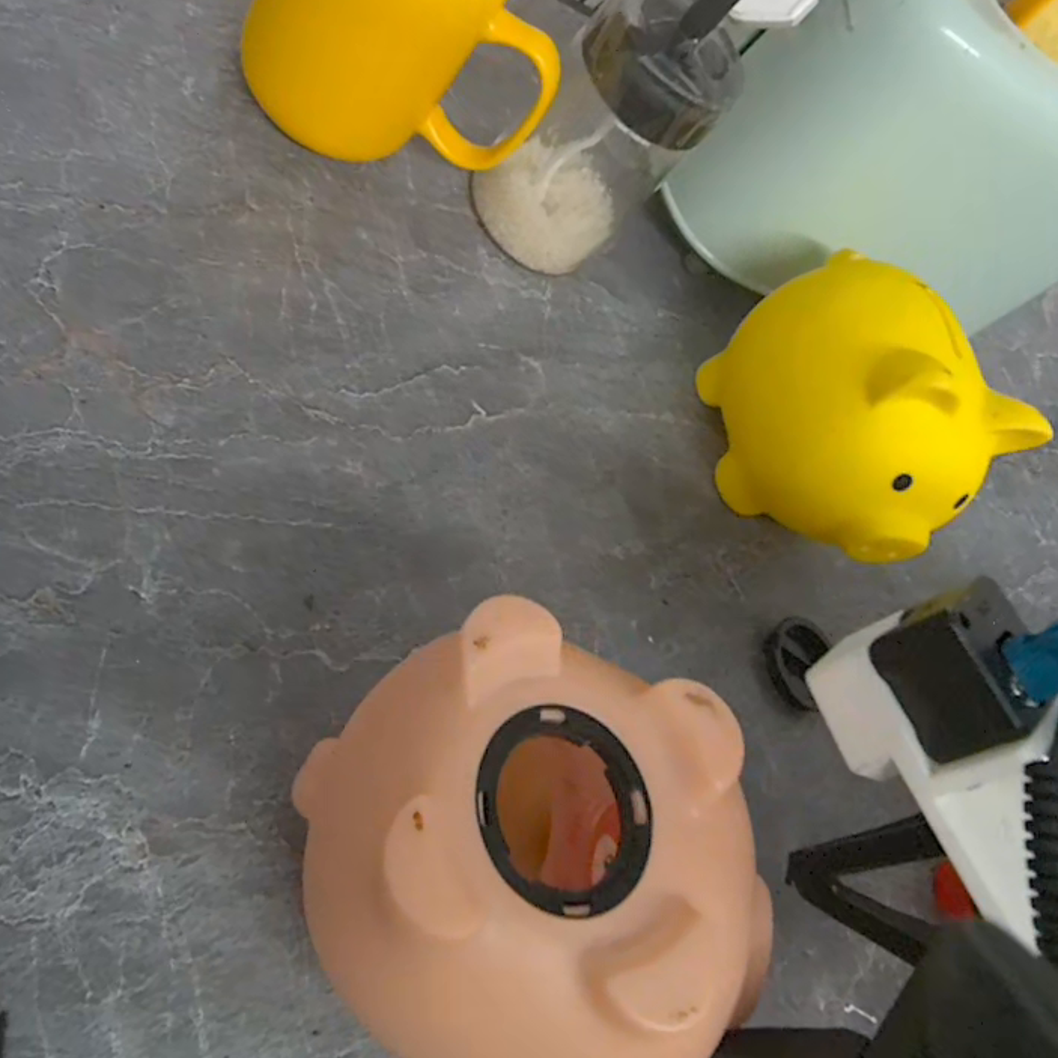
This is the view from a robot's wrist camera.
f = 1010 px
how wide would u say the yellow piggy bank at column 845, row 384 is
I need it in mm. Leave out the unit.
113

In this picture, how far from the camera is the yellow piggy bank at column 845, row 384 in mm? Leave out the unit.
396

